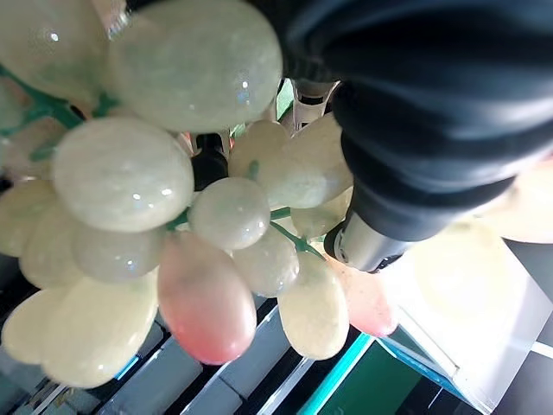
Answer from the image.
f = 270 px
I'd like the distance from the camera to the spot at pixel (244, 96).
2.5 inches
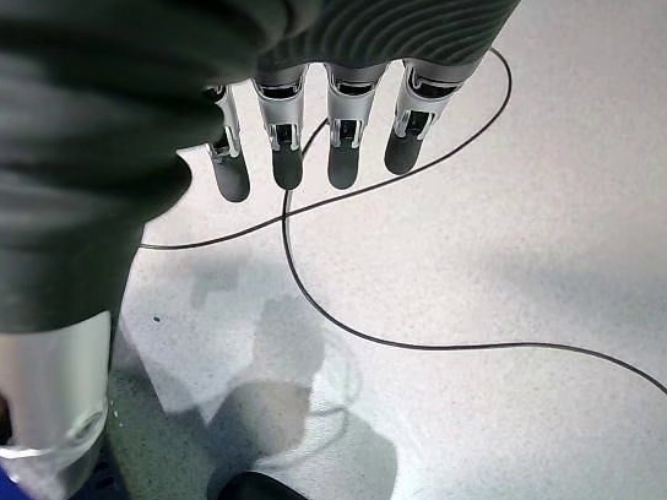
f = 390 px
I'd like the distance from the camera to the spot at pixel (250, 431).
16.4 inches
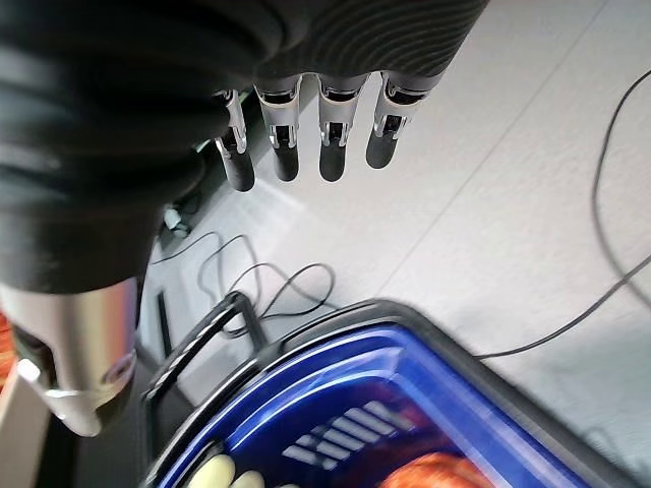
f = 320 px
I'd like the distance from the camera to the spot at pixel (524, 261).
20.5 inches
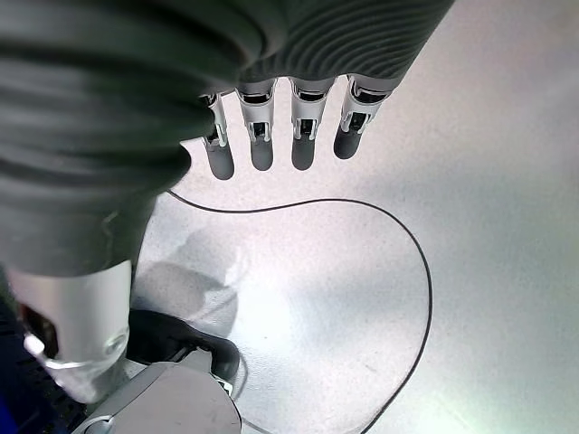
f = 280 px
I'd like the distance from the camera to the spot at pixel (531, 297).
22.9 inches
